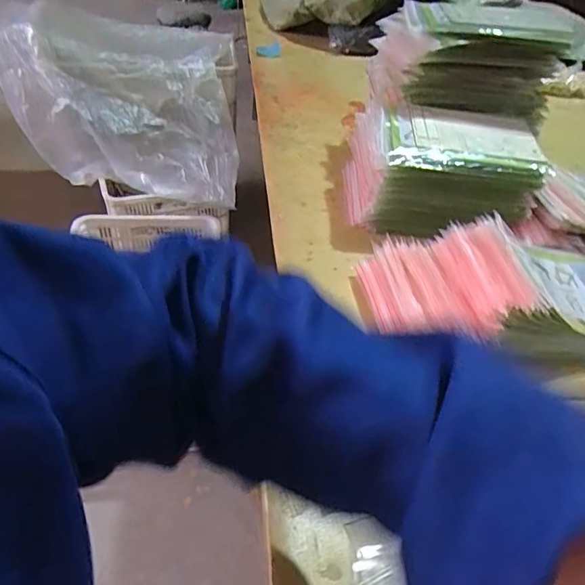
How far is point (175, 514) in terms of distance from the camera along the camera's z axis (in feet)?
3.516

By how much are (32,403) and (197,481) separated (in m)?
1.005

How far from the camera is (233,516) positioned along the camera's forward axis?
1.055 meters

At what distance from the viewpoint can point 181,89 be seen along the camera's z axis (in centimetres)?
139.4

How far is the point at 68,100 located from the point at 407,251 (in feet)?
3.804

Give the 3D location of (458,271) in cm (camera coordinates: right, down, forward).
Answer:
(19.3, -2.5, 55.9)

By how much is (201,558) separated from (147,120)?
116.1cm

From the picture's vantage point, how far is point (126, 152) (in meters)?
1.411

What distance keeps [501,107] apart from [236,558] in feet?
3.241

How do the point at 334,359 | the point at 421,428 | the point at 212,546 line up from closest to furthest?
the point at 421,428
the point at 334,359
the point at 212,546

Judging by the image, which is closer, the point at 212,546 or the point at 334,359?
the point at 334,359

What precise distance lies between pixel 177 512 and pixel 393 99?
3.115ft

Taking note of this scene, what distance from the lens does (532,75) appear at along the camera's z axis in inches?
27.85

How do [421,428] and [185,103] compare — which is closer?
[421,428]

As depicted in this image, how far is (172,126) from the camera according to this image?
4.613 ft

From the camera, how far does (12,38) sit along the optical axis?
1.312m

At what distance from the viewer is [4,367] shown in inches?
7.05

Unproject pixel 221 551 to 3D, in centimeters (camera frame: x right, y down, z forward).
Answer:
(-15.1, 54.9, 101.8)

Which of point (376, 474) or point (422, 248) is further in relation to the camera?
point (422, 248)

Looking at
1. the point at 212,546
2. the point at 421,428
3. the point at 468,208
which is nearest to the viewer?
the point at 421,428

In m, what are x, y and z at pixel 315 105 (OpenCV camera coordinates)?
(0.050, -0.402, 1.035)

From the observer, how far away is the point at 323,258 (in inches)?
25.28

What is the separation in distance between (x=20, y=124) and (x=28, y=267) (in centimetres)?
148.3
